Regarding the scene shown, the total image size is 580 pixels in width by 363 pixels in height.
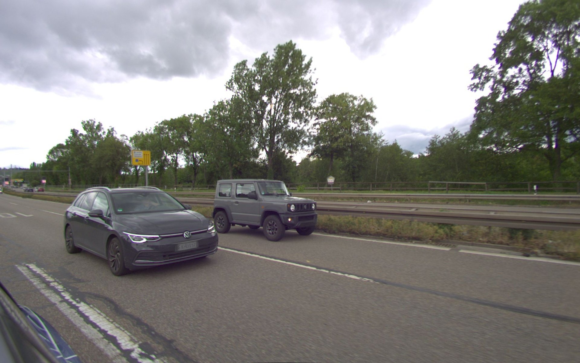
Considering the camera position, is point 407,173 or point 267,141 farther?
point 267,141

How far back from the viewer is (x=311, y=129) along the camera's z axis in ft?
134

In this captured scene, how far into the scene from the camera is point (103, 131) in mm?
71681

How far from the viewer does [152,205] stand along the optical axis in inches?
287

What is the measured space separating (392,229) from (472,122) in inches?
979

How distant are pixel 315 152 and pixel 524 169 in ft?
66.3

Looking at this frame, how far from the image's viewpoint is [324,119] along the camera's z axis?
37.8 m

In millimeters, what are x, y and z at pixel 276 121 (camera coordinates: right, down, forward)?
(-1320, -8261, 43290)

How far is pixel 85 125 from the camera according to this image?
71.8m

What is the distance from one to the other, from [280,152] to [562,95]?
99.9 ft

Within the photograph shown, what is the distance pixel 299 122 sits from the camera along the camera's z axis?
41.0 metres

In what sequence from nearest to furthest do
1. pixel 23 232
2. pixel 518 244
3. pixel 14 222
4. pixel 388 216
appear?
1. pixel 518 244
2. pixel 388 216
3. pixel 23 232
4. pixel 14 222

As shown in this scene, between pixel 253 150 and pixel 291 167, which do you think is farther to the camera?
pixel 291 167

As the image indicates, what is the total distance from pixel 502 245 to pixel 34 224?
16.5 metres

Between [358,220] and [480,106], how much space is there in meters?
26.2

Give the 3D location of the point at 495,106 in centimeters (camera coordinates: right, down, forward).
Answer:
(1694, -581, 2434)

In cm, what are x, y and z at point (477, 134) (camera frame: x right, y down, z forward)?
(1661, -388, 2604)

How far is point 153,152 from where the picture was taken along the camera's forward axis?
5649 cm

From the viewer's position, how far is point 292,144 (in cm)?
3881

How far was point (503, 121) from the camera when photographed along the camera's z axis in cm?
2388

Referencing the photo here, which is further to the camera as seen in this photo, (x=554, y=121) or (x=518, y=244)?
(x=554, y=121)

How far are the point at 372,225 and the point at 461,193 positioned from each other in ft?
67.6

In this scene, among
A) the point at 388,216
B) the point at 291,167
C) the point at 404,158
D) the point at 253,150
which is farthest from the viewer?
the point at 291,167
